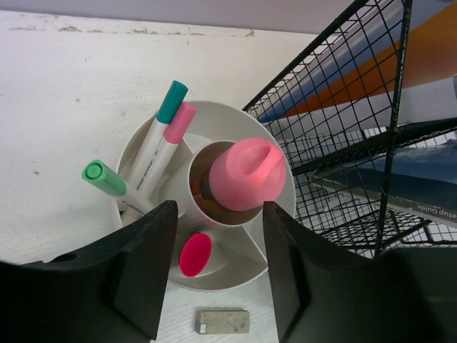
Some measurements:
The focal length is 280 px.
The fingertips would draw level with the pink-capped bottle after a forward move of 1.7 cm.
To be in line with the white pen holder at (232, 268), the fingertips should slide 0.7 cm right.
The off-center distance of the pink-capped bottle from the gripper centerline is 1.4 cm right.
The horizontal offset in the image from the tool tip to the small grey eraser is 0.8 cm left.
